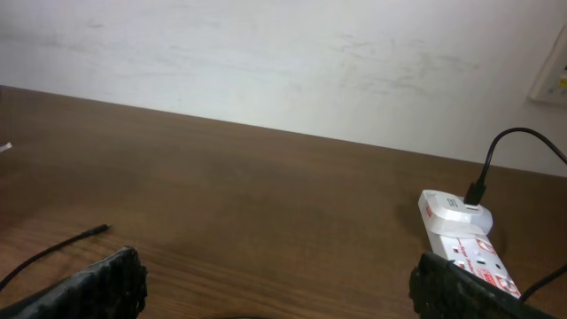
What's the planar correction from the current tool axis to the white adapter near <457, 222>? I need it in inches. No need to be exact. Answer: The gripper should go 8 in to the right and 5 in down.
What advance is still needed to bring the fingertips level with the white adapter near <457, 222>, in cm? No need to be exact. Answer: 20 cm in the pointing direction.
